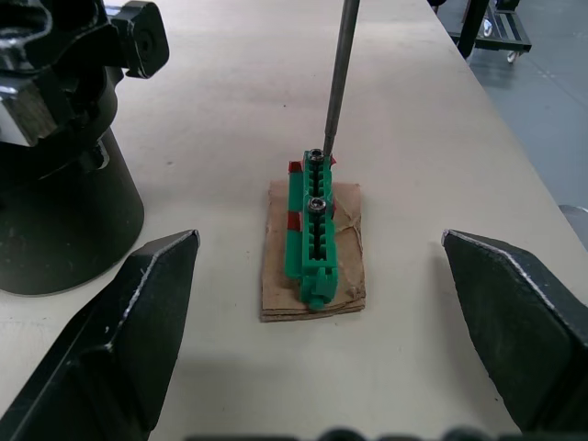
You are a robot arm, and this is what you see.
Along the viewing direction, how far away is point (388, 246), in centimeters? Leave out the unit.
11.0
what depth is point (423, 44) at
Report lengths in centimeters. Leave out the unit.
20.9
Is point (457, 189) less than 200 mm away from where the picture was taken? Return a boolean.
true
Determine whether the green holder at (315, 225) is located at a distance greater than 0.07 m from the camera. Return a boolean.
true
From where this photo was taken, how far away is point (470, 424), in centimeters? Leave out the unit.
7.7
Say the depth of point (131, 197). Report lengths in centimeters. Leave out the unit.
10.7
